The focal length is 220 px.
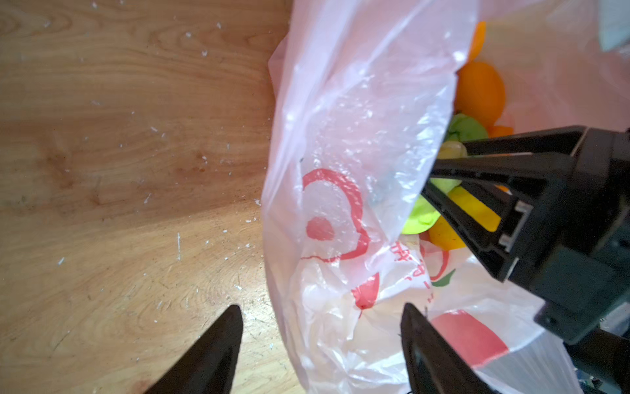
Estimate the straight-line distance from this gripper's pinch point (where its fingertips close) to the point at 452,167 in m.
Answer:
0.108

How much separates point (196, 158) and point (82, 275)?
11.4 cm

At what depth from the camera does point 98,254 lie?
168 millimetres

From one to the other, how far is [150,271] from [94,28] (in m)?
0.181

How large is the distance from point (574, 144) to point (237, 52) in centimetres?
25.0

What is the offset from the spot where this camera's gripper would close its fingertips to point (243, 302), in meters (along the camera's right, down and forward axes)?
(-0.069, 0.045, 0.107)

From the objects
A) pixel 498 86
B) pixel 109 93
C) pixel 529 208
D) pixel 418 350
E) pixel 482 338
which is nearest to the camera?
pixel 418 350

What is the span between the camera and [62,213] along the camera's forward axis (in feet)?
0.530

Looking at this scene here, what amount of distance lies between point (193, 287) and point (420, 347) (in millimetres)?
183

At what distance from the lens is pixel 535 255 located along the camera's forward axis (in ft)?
0.340

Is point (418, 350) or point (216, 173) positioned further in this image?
point (216, 173)

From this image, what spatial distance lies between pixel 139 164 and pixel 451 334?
262 mm

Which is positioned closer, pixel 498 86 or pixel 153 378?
pixel 153 378

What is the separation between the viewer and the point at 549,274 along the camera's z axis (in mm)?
97

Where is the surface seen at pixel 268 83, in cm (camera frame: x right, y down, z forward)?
(-4.9, -9.4, 21.1)

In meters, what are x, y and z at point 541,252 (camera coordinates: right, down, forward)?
(0.102, 0.028, 0.102)

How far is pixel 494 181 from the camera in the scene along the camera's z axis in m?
0.113

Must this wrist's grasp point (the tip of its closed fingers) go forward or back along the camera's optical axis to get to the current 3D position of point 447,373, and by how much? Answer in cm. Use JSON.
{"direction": "back", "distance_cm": 3.2}

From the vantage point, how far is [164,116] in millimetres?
184

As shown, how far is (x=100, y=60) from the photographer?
170 mm

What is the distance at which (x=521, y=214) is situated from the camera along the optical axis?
110 mm

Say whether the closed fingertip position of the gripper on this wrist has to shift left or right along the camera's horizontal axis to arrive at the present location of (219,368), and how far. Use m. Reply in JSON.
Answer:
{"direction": "left", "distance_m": 0.035}

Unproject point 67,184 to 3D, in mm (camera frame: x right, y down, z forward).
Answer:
(-187, -4, 163)

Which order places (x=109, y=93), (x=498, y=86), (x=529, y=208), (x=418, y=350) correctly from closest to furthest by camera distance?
(x=418, y=350) < (x=529, y=208) < (x=109, y=93) < (x=498, y=86)

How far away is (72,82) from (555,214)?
30.4 centimetres

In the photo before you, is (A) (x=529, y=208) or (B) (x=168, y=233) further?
(B) (x=168, y=233)

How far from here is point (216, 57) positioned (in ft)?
0.646
